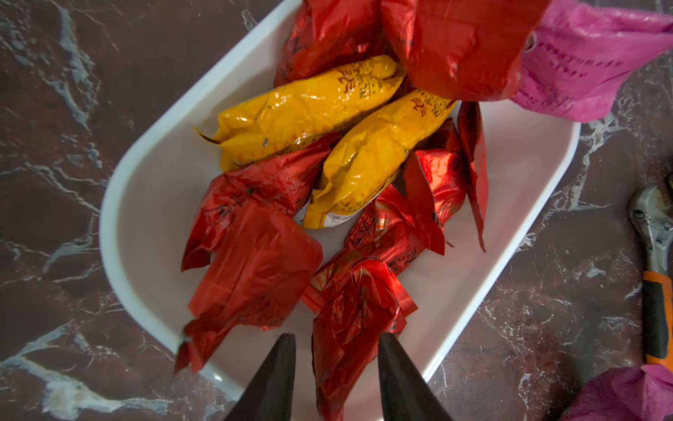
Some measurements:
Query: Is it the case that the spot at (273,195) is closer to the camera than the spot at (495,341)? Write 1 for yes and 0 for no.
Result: 1
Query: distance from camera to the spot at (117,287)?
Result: ~8.9 cm
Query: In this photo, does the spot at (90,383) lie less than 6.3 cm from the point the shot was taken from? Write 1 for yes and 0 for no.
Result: 0
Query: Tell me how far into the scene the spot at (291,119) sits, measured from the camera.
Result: ~10.6 cm
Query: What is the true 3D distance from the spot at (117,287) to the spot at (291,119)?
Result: ~9.3 cm
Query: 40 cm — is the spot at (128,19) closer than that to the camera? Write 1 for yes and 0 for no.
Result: 1
